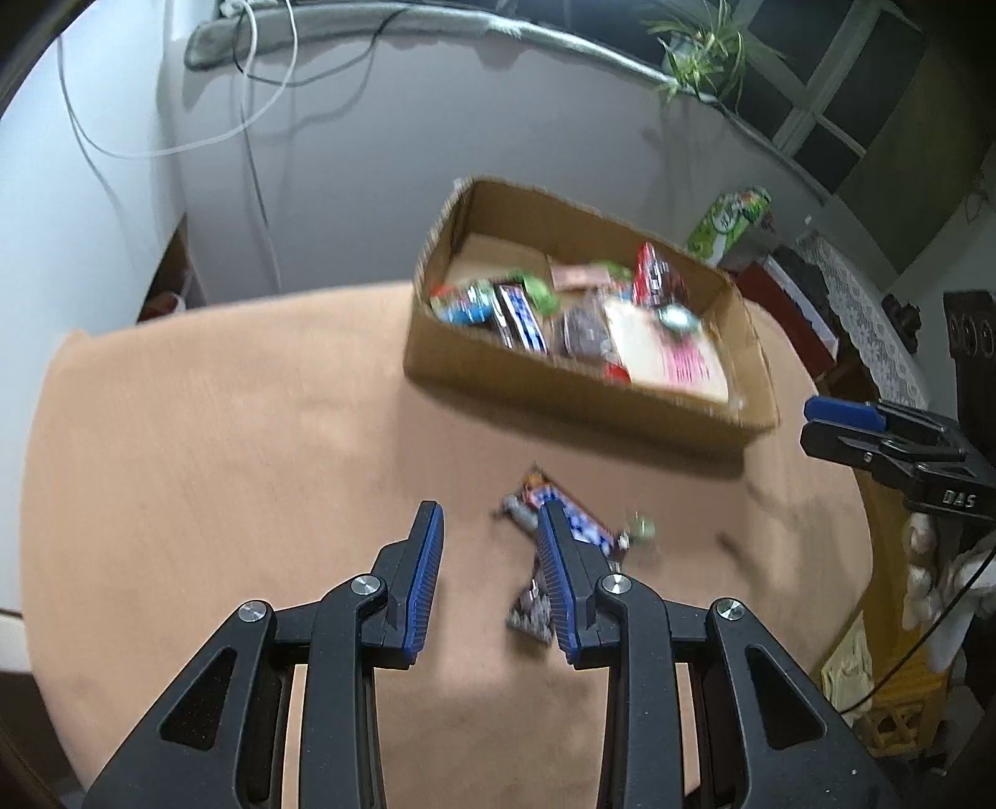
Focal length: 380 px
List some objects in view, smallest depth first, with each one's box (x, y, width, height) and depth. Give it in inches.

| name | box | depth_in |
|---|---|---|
| silver candy wrapper | [506, 559, 47, 86] | 6.9 |
| blue candy bar | [523, 484, 91, 73] | 7.6 |
| silver candy wrapper | [494, 494, 44, 47] | 7.7 |
| silver candy wrapper | [609, 532, 22, 41] | 7.8 |
| red snack packet | [603, 362, 28, 22] | 8.3 |
| blue candy bar | [496, 284, 52, 69] | 9.7 |
| red snack packet | [632, 243, 56, 66] | 10.5 |
| cardboard box | [404, 178, 375, 275] | 11.6 |

